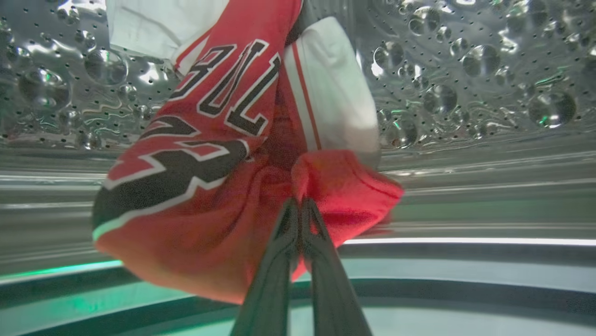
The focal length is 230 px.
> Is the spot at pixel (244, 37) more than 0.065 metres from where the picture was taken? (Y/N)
Y
